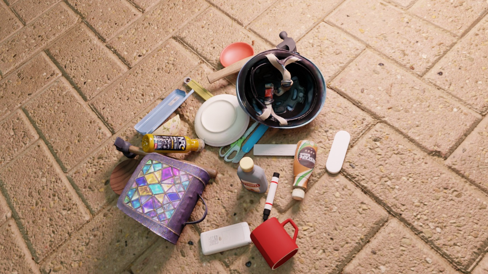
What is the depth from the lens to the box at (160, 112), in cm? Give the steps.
Opposite edges: (142, 134), (191, 90)
Real size across the view ≈ 21.5 cm
Size in pixels = √((191 - 142)² + (134 - 90)²) = 66 px
Focal length ≈ 350 px
Depth = focal length · real size / size in pixels = 350 · 21.5 / 66 = 114.0 cm
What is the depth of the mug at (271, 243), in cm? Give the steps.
Opposite edges: (265, 220), (291, 257)
Real size across the view ≈ 11.5 cm
Size in pixels = √((291 - 265)² + (257 - 220)²) = 45 px
Depth = focal length · real size / size in pixels = 350 · 11.5 / 45 = 89.4 cm
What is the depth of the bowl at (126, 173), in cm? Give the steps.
Opposite edges: (134, 158), (114, 192)
Real size across the view ≈ 12.1 cm
Size in pixels = √((134 - 114)² + (192 - 158)²) = 39 px
Depth = focal length · real size / size in pixels = 350 · 12.1 / 39 = 108.6 cm
